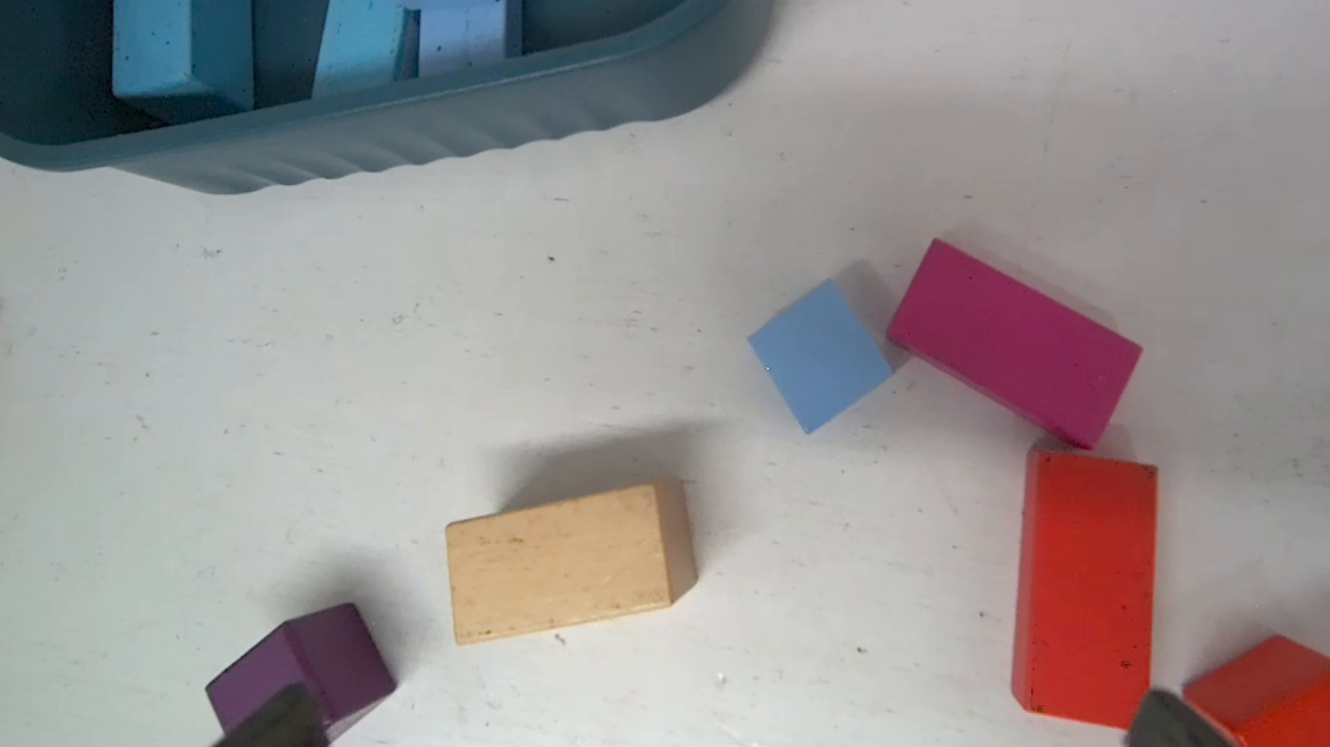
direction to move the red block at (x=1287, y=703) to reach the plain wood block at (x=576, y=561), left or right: left
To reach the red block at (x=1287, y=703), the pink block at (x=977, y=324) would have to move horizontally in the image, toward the right.
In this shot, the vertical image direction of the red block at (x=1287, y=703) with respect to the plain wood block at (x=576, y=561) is down.
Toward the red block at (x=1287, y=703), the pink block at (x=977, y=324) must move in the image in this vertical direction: down.
